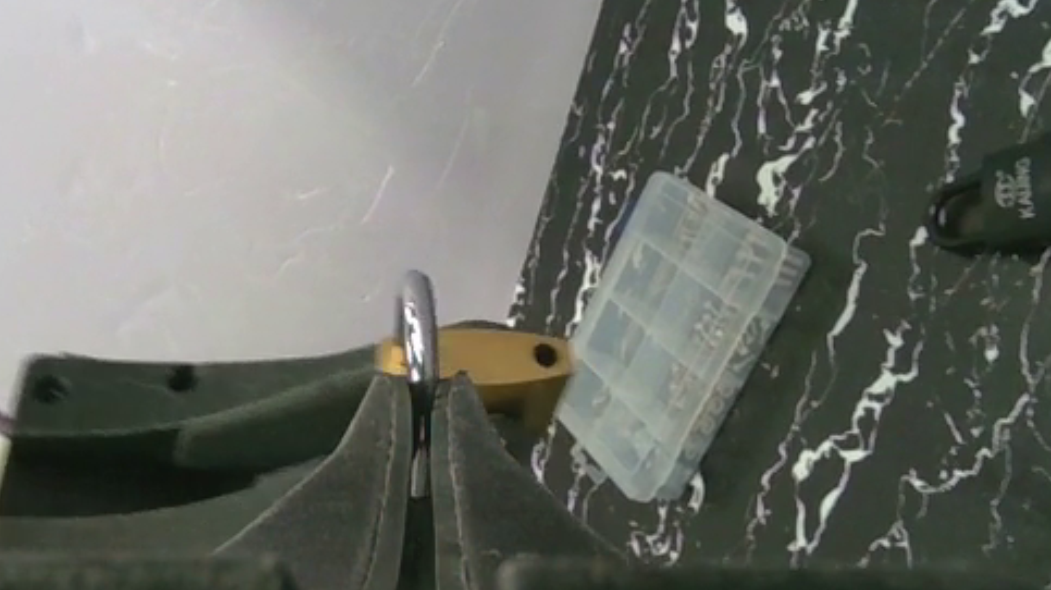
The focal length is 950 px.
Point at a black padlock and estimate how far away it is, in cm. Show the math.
Pixel: (1028, 203)
Endpoints: (1010, 148), (1021, 248)
Size in pixels = √((1021 - 1010)² + (248 - 148)²) = 101 px
Real size ≈ 5.2 cm
Distance = focal length · real size / size in pixels = 950 · 5.2 / 101 = 48.9 cm
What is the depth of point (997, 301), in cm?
49.9
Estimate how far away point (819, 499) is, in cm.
56.4
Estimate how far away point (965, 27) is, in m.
0.549
